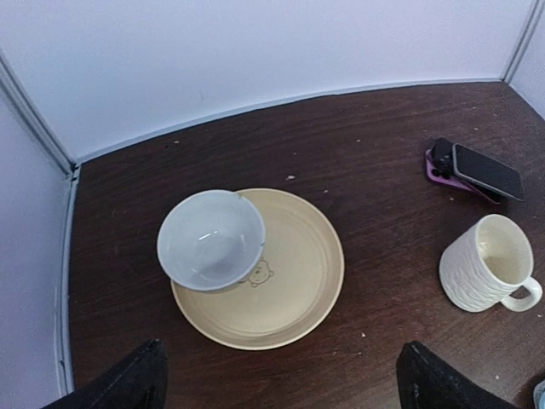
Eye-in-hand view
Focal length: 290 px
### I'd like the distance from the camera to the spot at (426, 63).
Depth: 54.3 centimetres.

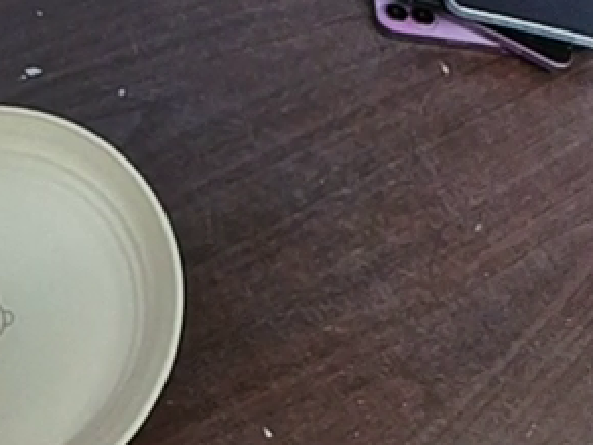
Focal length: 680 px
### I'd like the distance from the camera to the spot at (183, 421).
Depth: 29.0 centimetres.

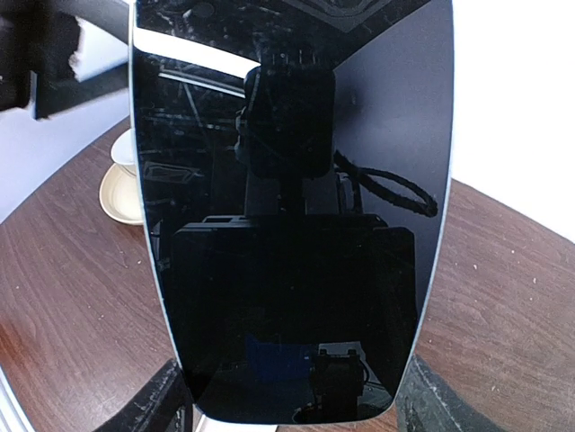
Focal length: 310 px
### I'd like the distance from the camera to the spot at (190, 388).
Depth: 8.6 centimetres.

